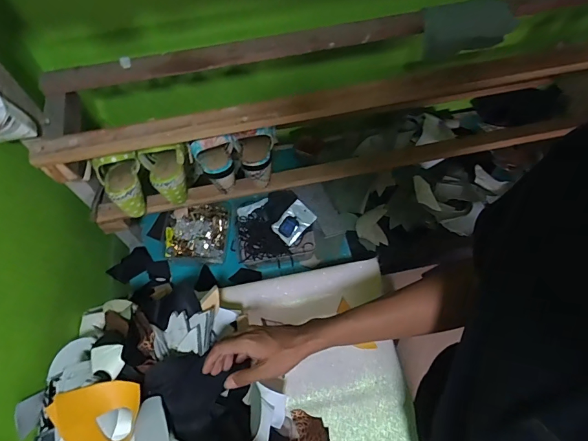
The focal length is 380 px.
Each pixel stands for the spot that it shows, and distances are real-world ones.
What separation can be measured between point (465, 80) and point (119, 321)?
68.8 centimetres

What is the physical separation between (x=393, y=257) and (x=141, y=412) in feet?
2.165

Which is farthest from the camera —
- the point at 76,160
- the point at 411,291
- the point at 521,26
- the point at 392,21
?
the point at 521,26

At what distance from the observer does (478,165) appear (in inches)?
41.16

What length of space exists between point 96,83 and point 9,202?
25.3 cm

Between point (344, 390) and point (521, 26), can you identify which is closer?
point (344, 390)

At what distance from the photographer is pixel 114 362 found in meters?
0.571

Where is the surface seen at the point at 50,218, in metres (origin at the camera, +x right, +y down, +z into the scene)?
(-0.478, -0.005, 0.742)

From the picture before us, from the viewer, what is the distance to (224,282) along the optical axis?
96.7 centimetres

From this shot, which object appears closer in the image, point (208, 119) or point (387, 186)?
point (208, 119)

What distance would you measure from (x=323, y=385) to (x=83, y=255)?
60.8 cm

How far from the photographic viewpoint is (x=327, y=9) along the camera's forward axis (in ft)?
2.839

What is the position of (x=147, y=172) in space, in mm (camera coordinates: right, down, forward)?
(-285, -94, 734)

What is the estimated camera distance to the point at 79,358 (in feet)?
2.091

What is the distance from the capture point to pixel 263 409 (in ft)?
1.899

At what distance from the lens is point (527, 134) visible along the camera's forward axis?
0.792 meters

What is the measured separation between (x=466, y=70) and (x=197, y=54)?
1.518ft

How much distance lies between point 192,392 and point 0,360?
0.278 meters

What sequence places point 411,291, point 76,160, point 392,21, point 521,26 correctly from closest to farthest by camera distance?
point 411,291, point 76,160, point 392,21, point 521,26

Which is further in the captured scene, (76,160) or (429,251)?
(429,251)

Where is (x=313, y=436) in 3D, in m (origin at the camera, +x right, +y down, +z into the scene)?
(0.034, 0.377, 0.657)

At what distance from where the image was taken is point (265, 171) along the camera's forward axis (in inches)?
28.64

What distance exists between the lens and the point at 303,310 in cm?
77.9
